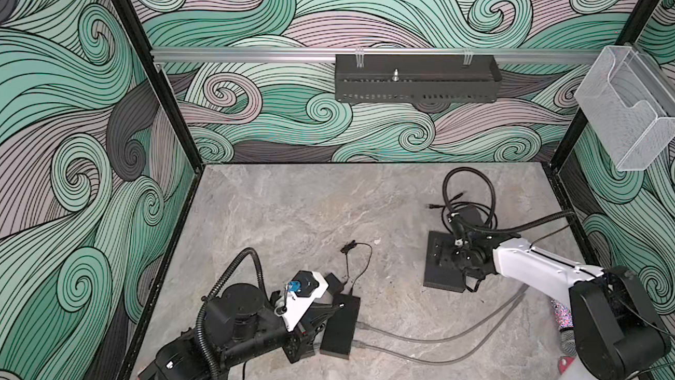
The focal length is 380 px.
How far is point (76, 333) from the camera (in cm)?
75.0
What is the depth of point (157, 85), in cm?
102.9
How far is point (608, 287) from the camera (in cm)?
51.5
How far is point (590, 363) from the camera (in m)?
0.496
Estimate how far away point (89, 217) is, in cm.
78.9
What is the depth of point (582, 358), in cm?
50.7
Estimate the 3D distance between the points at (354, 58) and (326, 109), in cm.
21.1
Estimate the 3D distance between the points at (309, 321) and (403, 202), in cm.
61.4
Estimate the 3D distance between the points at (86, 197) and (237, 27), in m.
0.523
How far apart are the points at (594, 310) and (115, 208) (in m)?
0.957
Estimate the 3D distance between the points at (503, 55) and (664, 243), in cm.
58.1
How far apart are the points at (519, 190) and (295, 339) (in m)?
0.887
